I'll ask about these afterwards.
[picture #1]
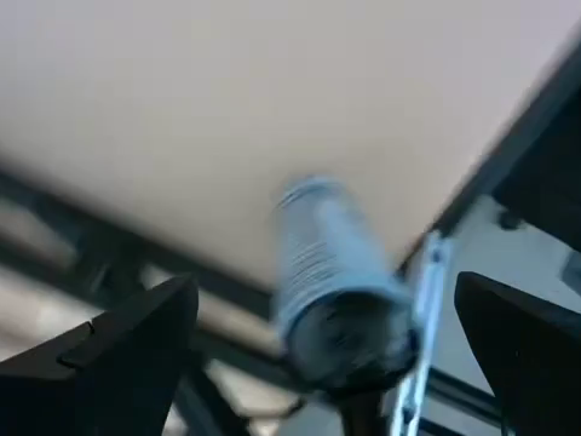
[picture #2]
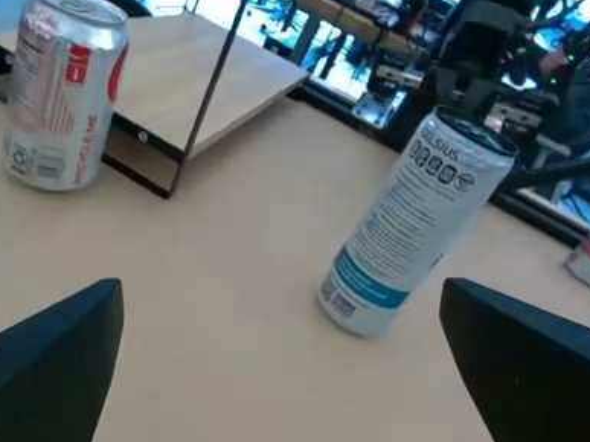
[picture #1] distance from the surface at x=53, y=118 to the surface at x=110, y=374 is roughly 23 cm
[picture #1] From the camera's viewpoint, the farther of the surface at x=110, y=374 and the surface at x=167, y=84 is the surface at x=167, y=84.
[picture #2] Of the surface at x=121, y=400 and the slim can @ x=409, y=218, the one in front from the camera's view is the surface at x=121, y=400.
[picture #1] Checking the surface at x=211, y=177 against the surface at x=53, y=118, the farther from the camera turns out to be the surface at x=211, y=177.
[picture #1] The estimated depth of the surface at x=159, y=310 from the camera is 8 cm.
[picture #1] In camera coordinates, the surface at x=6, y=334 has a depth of 26 cm.
